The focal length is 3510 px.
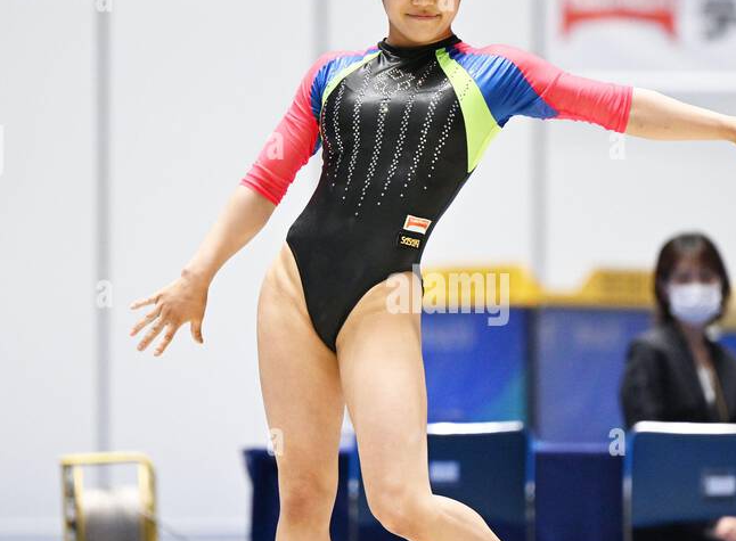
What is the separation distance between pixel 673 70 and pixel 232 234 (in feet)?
42.2

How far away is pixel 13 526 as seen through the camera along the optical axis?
744 inches

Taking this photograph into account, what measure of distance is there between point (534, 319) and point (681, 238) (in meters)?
2.22

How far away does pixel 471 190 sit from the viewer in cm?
1902

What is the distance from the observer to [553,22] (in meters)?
18.7

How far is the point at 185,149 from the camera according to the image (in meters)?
19.0

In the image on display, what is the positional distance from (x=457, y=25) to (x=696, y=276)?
9.37 m

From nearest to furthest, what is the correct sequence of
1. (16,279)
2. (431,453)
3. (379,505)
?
(379,505), (431,453), (16,279)

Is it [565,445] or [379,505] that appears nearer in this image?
[379,505]

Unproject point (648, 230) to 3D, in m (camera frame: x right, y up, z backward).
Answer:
(1.54, 0.22, -19.17)

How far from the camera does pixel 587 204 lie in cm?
1910

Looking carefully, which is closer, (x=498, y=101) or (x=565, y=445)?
(x=498, y=101)

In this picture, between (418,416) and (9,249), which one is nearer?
(418,416)

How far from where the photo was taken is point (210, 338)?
62.8 ft

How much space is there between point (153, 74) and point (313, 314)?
13.5 meters

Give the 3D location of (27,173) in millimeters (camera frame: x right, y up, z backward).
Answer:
(-1836, 522, -19000)

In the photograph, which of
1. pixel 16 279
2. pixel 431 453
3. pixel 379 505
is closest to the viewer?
pixel 379 505

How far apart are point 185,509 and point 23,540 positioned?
89 cm

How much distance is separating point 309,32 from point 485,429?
9.62 m

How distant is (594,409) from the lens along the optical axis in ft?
41.8

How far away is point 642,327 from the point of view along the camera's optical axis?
13096mm

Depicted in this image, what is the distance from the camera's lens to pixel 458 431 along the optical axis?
380 inches

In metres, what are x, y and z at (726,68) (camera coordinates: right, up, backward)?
(1.90, 1.07, -18.63)
